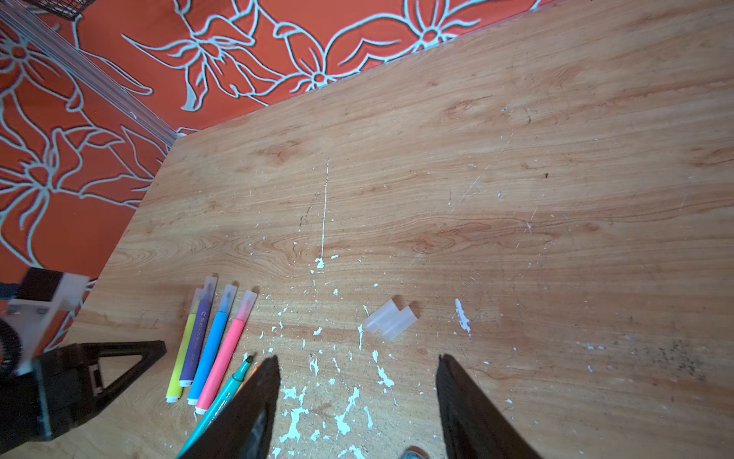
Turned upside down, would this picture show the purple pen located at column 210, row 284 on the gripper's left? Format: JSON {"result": "no"}
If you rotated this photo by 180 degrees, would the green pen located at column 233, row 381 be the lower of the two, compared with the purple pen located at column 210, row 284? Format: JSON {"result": "no"}
